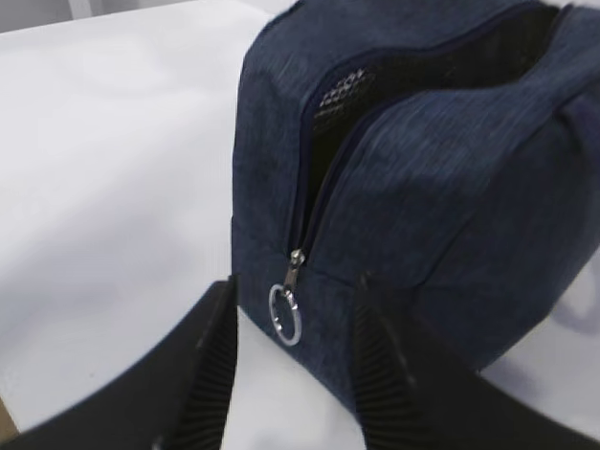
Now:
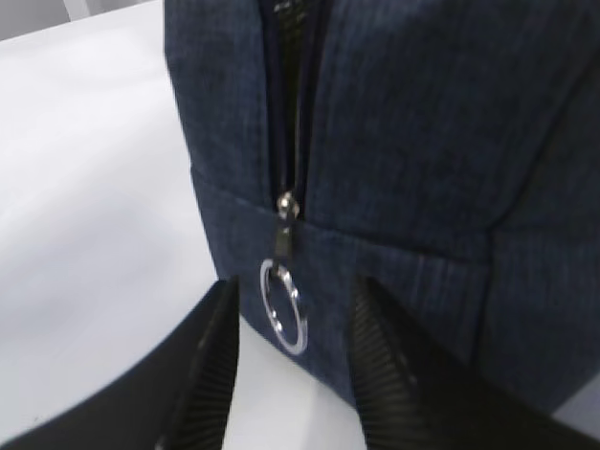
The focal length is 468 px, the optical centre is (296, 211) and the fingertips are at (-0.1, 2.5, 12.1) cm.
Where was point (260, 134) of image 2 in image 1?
[287, 214]
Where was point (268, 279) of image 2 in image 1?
[275, 296]
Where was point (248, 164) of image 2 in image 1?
[276, 228]
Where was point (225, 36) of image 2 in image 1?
[272, 158]
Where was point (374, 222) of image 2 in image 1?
[350, 275]
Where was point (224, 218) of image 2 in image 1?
[251, 256]
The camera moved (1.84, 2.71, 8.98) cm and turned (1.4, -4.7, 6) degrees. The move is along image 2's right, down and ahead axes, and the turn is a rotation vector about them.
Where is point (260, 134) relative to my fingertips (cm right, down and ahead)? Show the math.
In image 1: (287, 214)
Lens distortion: small
Corrected for the turn = (287, 214) rotated by (-1.4, 4.7, -6) degrees = (326, 224)
Parallax in y = 224 − 134 = 90 px
Pixels from centre = 224 − 211 = 13 px
Depth = (focal length × move down − pixels from centre × move ahead) ÷ parallax = (468 × 2.71 − 13 × 8.98) ÷ 90 = (1268.28 − 116.74) ÷ 90 = 1151.54 ÷ 90 = 12.8 cm
Right of the camera = (x − centre x) × depth ÷ focal length = (260 − 296) × 12.8 ÷ 468 = -1.0 cm
Down from the camera = (y − centre y) × depth ÷ focal length = (134 − 211) × 12.8 ÷ 468 = -2.1 cm
From the fingertips = (right, down, depth) − fingertips = (-1.0, -2.1, 12.8) − (-0.1, 2.5, 12.1) = (-0.9, -4.6, 0.7) cm
Between the fingers? no
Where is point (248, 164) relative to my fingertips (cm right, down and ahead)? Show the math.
In image 1: (276, 228)
Lens distortion: small
Corrected for the turn = (276, 228) rotated by (-1.4, 4.7, -6) degrees = (317, 239)
Parallax in y = 239 − 164 = 75 px
Pixels from centre = 239 − 211 = 28 px
Depth = (focal length × move down − pixels from centre × move ahead) ÷ parallax = (468 × 2.71 − 28 × 8.98) ÷ 75 = (1268.28 − 251.44) ÷ 75 = 1016.84 ÷ 75 = 13.6 cm
Right of the camera = (x − centre x) × depth ÷ focal length = (248 − 296) × 13.6 ÷ 468 = -1.4 cm
Down from the camera = (y − centre y) × depth ÷ focal length = (164 − 211) × 13.6 ÷ 468 = -1.4 cm
From the fingertips = (right, down, depth) − fingertips = (-1.4, -1.4, 13.6) − (-0.1, 2.5, 12.1) = (-1.3, -3.9, 1.5) cm
Between the fingers? no
